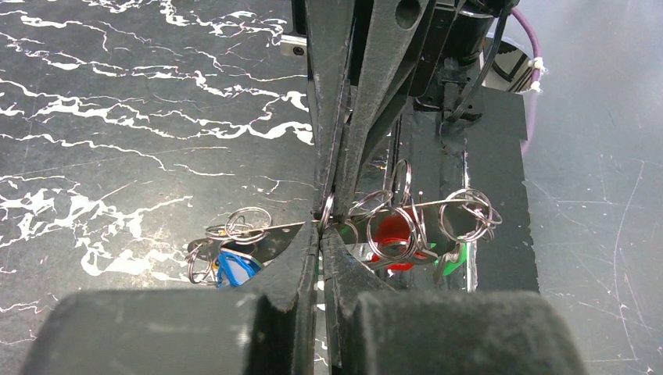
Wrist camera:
| the surface at [102, 276] distance from lens | 9.6 in. |
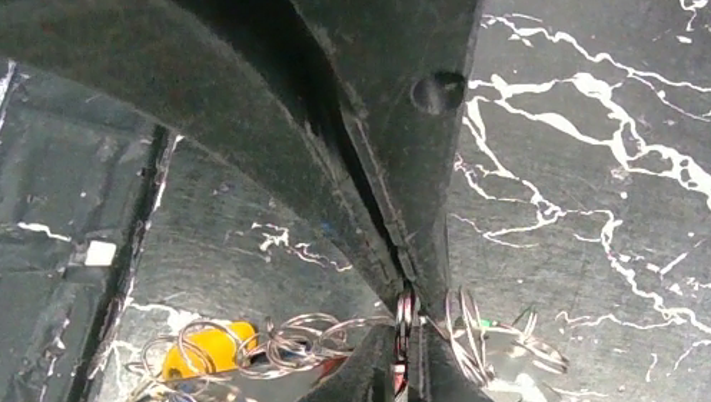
| the surface at [265, 235] distance from lens | 10.8 in. |
